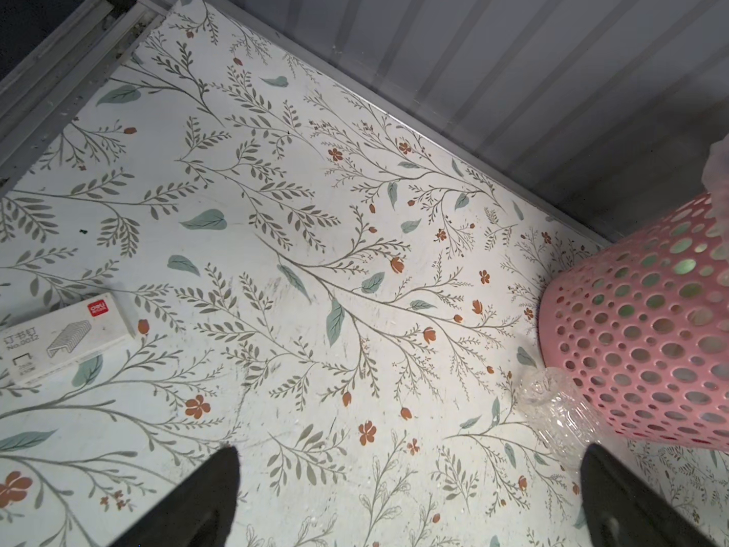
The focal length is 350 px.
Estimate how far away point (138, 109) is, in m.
0.28
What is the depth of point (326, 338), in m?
0.30
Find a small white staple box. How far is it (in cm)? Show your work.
Pixel: (44, 346)
Edge pixels: (53, 311), (76, 367)
Apparent size = √((76 − 53)² + (367 − 311)²) = 61 px
Physical size ≈ 3.4 cm
Distance = focal length × physical size / apparent size = 350 × 3.4 / 61 = 19.5 cm
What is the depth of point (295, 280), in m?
0.30
